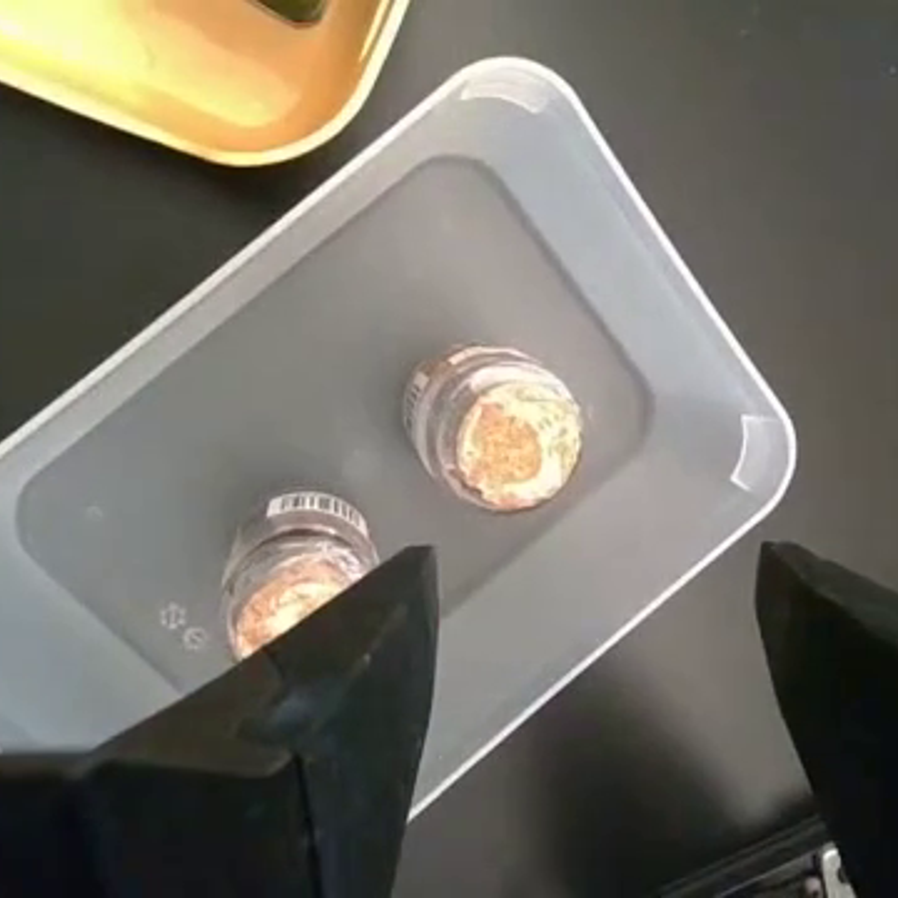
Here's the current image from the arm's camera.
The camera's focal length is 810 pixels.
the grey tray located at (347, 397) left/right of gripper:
left
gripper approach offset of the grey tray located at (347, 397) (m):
0.14
